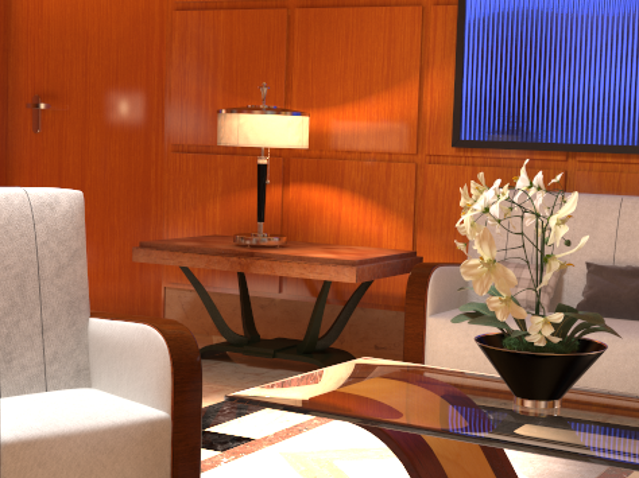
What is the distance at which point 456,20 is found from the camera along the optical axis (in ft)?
19.8

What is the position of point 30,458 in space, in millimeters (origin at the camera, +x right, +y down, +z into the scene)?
(-745, 567, 3091)

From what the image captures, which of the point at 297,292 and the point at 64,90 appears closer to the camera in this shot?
the point at 297,292

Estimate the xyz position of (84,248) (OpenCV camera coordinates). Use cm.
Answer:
(-72, 3, 369)

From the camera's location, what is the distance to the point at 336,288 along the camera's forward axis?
6.44 m

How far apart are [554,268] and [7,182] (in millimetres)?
5951

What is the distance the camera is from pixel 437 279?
544 centimetres

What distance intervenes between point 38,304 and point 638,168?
3187 millimetres

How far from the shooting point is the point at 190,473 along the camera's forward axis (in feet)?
11.3

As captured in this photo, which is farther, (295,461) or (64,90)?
(64,90)

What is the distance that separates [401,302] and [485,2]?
1.59 meters

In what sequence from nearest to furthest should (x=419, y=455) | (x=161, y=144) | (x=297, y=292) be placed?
(x=419, y=455)
(x=297, y=292)
(x=161, y=144)

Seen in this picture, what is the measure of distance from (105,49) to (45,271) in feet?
13.9

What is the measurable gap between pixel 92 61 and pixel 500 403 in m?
5.23

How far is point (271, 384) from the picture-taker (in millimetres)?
3154

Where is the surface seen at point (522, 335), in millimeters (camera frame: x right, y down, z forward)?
(514, 246, 2999)

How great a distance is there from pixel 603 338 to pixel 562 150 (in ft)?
3.67

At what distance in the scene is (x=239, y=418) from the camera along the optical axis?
4.87m

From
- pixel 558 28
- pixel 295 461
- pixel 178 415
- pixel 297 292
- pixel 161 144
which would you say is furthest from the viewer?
pixel 161 144

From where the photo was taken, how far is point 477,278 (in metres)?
2.66

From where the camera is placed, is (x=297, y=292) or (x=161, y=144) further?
(x=161, y=144)

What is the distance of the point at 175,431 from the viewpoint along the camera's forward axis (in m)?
3.40

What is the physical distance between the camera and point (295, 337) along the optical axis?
6.64 m
